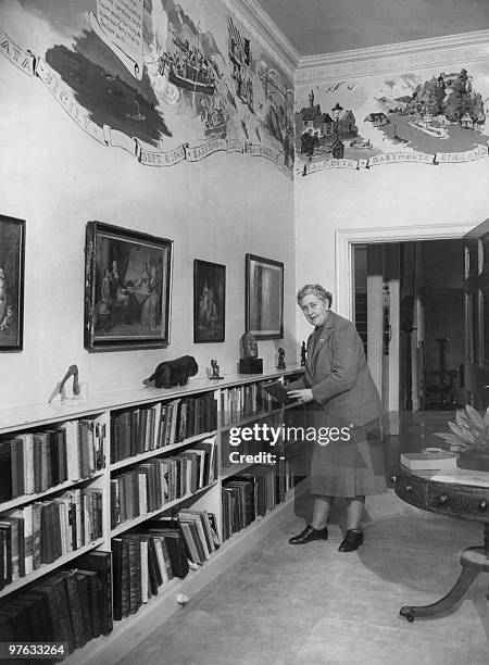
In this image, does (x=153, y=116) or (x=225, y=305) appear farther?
(x=225, y=305)

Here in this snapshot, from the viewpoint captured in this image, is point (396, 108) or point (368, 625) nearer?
point (368, 625)

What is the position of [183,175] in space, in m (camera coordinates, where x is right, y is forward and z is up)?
(-0.44, 4.79, 1.12)

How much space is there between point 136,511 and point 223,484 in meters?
1.41

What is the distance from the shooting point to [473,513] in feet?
10.4

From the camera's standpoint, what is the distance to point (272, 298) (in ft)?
21.0

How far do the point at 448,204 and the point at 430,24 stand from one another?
1.67 metres

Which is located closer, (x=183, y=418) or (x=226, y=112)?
(x=183, y=418)

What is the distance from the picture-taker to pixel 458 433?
3422 mm

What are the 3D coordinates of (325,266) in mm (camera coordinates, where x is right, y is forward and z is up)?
(844, 6980, 686)

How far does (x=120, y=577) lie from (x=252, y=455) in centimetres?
195

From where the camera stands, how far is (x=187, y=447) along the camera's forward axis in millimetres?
4387

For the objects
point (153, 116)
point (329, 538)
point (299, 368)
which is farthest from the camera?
point (299, 368)

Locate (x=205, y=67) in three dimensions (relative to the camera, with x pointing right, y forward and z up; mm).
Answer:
(-295, 5121, 2024)

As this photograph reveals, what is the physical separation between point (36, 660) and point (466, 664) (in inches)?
79.3

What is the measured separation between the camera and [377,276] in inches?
366

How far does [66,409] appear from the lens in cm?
319

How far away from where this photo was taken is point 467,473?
3441mm

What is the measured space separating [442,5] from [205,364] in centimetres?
380

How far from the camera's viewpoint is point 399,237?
6715 millimetres

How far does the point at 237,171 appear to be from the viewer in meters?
5.70

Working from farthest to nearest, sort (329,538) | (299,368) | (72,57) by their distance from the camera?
(299,368)
(329,538)
(72,57)

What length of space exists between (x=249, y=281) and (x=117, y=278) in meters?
2.03
